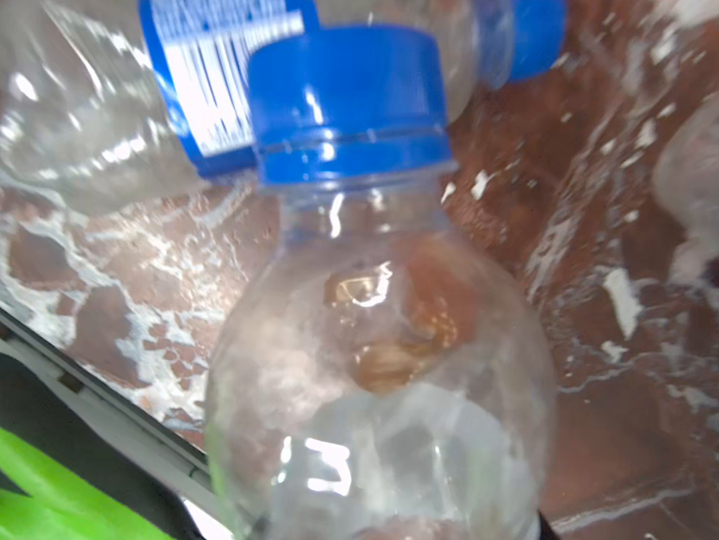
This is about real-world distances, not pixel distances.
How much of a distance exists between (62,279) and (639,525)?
0.256 metres

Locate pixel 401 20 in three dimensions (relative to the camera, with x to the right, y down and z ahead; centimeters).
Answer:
(1.1, -5.9, 10.6)

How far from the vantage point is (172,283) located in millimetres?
168

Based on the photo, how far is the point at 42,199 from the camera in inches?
6.57

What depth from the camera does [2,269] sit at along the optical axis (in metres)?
0.171

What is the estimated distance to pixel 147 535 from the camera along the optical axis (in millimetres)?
168

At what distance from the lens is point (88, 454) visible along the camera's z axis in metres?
0.166

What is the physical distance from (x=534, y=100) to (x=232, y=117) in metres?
0.112

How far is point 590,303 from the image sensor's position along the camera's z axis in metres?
0.162

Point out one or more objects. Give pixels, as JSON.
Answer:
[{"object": "clear blue-capped bottle", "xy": [376, 344]}]

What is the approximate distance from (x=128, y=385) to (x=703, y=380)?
236mm

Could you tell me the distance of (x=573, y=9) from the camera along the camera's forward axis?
149mm

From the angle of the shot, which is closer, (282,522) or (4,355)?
(282,522)

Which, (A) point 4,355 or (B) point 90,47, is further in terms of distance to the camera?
(A) point 4,355

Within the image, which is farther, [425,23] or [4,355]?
[4,355]

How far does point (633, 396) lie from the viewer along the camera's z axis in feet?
0.544

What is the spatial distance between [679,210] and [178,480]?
215 millimetres

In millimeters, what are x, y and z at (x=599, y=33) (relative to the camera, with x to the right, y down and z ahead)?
(91, -83, 150)
